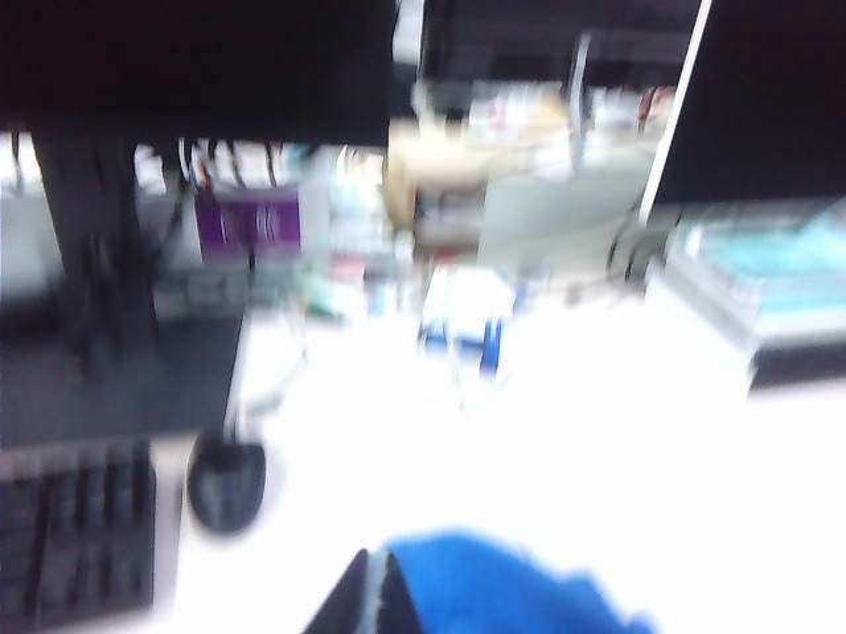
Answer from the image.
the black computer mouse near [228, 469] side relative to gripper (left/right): left
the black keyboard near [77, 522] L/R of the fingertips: left
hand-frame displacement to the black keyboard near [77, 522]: 9.9in left / 10.3in down / 9.5in forward
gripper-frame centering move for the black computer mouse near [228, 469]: 6.3in left / 10.4in down
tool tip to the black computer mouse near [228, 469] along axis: 11.9in
